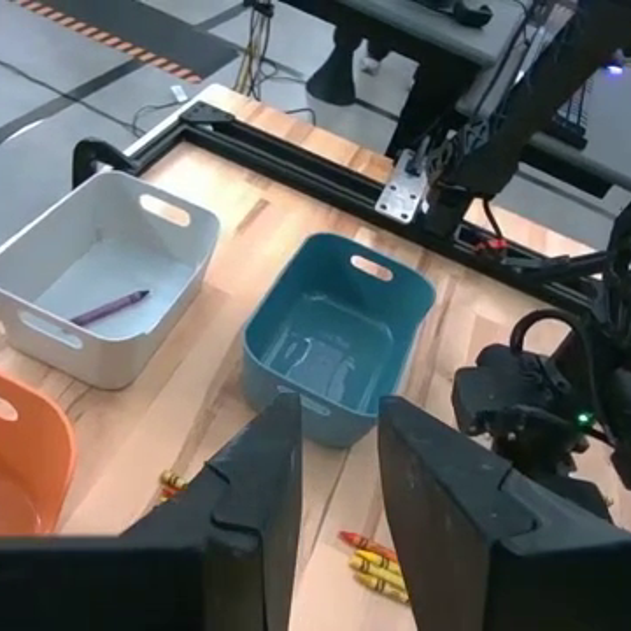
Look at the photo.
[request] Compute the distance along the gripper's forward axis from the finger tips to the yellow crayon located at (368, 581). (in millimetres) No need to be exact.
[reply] 247 mm.
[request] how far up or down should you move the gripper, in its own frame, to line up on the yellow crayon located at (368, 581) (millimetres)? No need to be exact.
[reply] 284 mm down.
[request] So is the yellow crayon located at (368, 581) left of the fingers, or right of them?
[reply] Right.
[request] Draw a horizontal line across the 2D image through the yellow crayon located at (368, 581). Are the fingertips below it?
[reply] No.
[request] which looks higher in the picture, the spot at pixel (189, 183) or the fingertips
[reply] The spot at pixel (189, 183).
